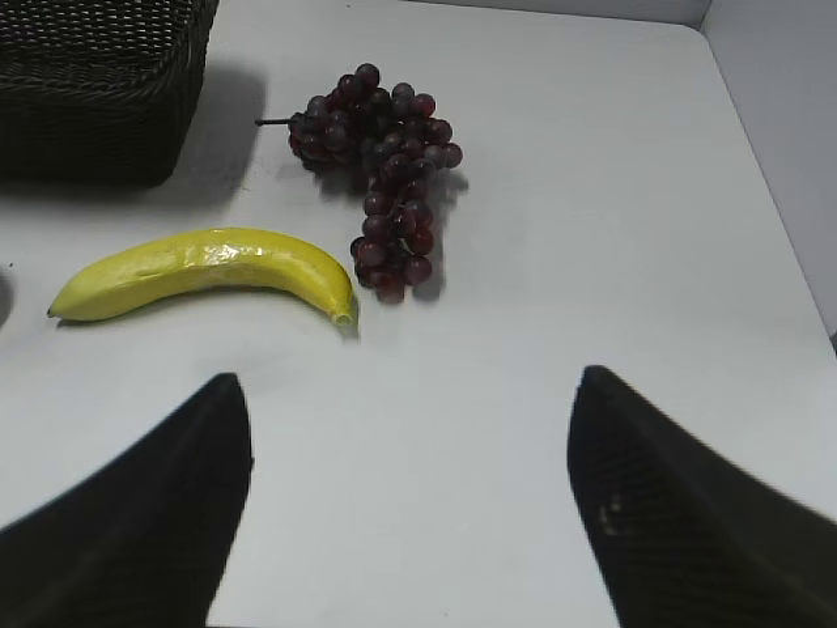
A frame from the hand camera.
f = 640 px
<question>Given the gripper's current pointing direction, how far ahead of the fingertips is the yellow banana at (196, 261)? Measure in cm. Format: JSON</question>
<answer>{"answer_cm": 25.8}</answer>
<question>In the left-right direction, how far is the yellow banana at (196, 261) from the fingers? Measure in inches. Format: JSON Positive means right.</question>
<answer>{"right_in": -4.9}</answer>
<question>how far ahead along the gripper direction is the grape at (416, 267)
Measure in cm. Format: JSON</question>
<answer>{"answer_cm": 26.4}</answer>
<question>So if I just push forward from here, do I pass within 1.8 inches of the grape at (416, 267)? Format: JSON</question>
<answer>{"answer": false}</answer>
